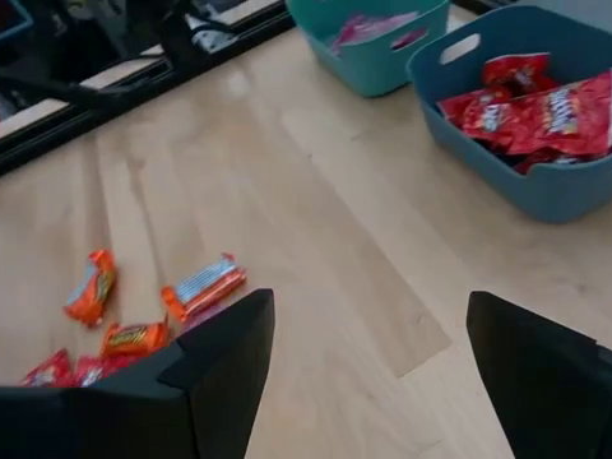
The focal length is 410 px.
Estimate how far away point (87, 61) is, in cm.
272.4
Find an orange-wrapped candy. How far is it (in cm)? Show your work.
Location: (87, 298)
Edge pixels: (79, 320), (111, 254)
Size in pixels = sqrt((111 - 79)**2 + (320 - 254)**2) = 73 px
Real size ~ 7.1 cm
Depth = focal length * real size / size in pixels = 410 * 7.1 / 73 = 39.9 cm
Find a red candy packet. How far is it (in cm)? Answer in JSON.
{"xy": [50, 375], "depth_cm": 34.7}
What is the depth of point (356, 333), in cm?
31.5
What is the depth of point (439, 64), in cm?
40.1
